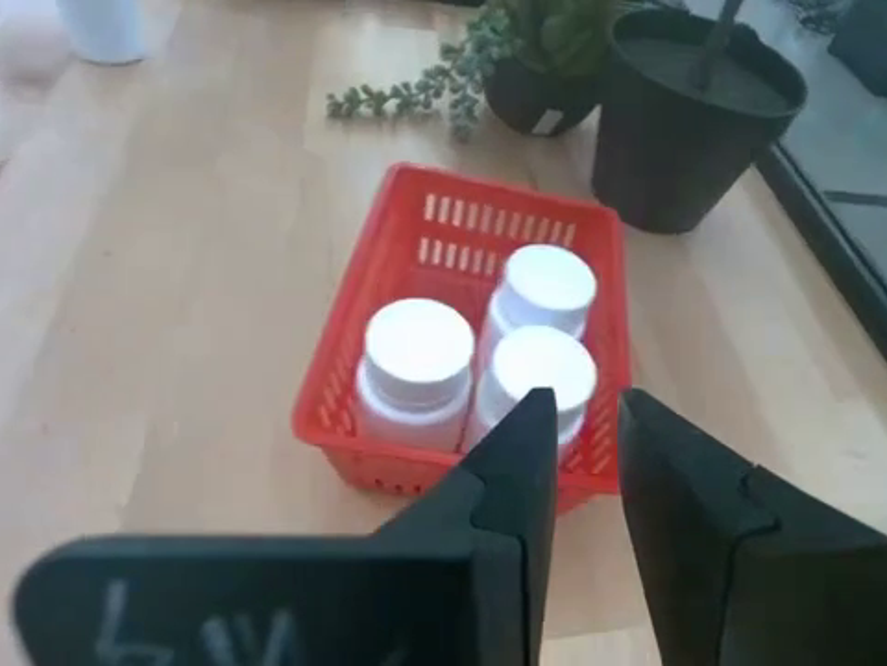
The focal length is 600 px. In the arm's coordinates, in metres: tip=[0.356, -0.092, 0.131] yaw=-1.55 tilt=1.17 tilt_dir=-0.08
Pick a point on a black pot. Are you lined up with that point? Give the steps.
Black pot: at (695, 113)
Going straight down, the gripper lands: below the picture
Offset right in the picture ≈ 0.086 m
Offset up in the picture ≈ 0.236 m
Picture right, in the arm's axes = (cos(yaw), sin(yaw)) = (cos(-1.55), sin(-1.55)) = (0.021, -1.000)
Picture up, in the arm's axes = (-sin(yaw), cos(yaw)) = (1.000, 0.021)
Move = offset right * picture right + offset up * picture up = 0.086 * (0.021, -1.000) + 0.236 * (1.000, 0.021) = (0.238, -0.081) m
Target = tip + move = (0.356, -0.092) + (0.238, -0.081) = (0.594, -0.173) m
Distance to move = sqrt(0.238^2 + (-0.081)^2) = 0.251 m
Lined up (within 0.02 m)? 0.251 >= 0.02, so no
